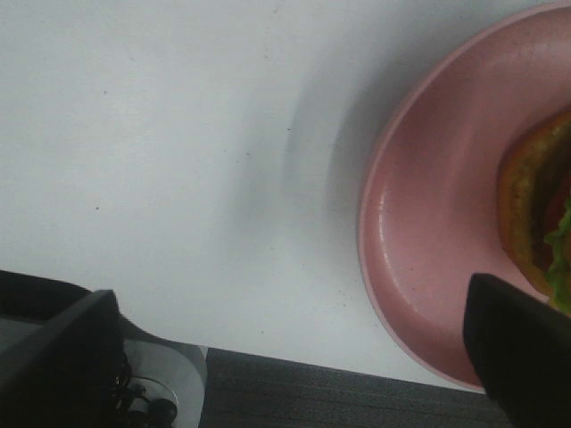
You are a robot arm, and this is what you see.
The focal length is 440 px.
forward TCP travel left to the pink plate at (428, 242):
0.118 m.
the burger at (534, 209) left-right relation to gripper:
Right.
the pink plate at (428, 242) left/right from fingers:
Right 0.081 m.
